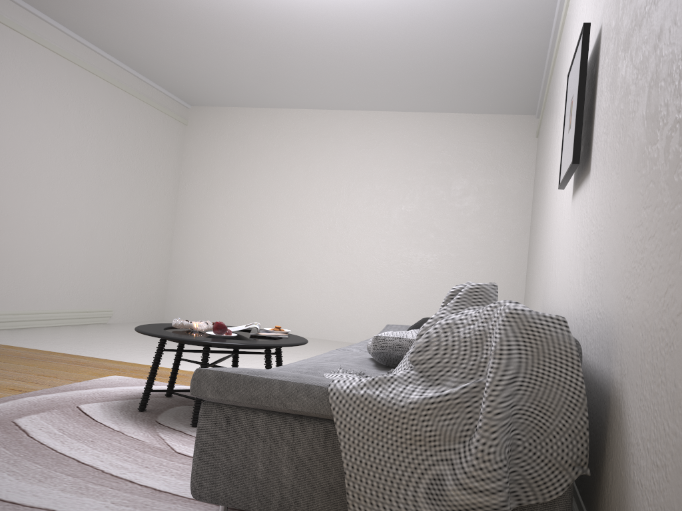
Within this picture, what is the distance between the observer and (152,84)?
7840 millimetres

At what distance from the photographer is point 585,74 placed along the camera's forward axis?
7.72 feet

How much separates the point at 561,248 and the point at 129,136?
6.15m

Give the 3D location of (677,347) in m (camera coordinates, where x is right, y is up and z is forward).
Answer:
(0.54, -0.16, 1.01)

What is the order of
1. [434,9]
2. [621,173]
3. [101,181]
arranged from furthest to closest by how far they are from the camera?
[101,181] > [434,9] > [621,173]

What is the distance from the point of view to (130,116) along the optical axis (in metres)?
7.52

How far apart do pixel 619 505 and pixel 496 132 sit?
6.92m

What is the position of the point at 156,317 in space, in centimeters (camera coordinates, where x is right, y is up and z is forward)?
(-299, -88, 848)

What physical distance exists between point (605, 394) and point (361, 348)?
1.79m

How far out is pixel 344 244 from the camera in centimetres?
814

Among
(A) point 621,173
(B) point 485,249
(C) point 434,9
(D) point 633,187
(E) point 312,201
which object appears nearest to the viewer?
(D) point 633,187

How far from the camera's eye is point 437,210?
789cm

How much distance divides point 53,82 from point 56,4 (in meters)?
0.84

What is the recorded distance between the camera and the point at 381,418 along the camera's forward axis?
1.57 meters

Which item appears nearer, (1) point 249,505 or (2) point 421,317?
(1) point 249,505

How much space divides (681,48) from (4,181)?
6171 millimetres

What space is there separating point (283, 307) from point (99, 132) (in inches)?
128

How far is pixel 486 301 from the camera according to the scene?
1.81 m

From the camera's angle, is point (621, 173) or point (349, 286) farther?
point (349, 286)

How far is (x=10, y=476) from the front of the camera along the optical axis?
2.03 metres

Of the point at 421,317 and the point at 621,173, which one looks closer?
the point at 621,173

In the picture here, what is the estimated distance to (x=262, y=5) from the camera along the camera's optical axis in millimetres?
5319

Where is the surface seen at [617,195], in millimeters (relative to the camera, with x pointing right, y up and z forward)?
(725, 175, 1694)
